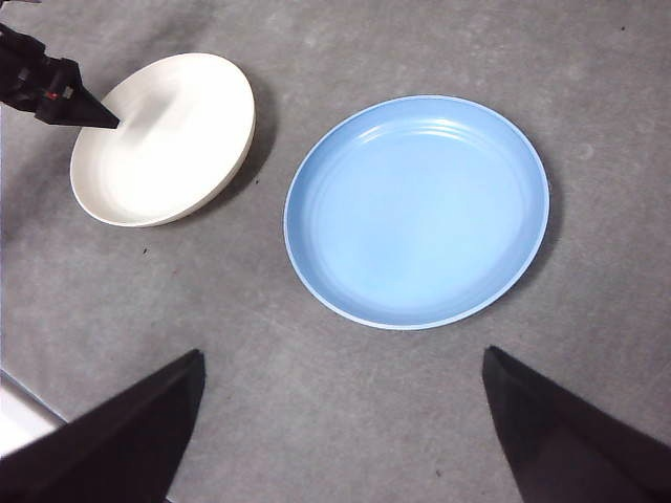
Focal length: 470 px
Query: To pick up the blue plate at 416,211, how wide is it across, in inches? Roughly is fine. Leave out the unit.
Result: 8
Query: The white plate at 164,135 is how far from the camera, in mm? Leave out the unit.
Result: 489
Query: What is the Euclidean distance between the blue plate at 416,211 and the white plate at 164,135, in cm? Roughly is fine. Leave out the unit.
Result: 28
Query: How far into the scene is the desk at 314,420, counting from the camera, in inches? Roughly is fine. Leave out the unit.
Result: 13
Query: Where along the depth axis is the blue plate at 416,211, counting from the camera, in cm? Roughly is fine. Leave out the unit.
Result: 38
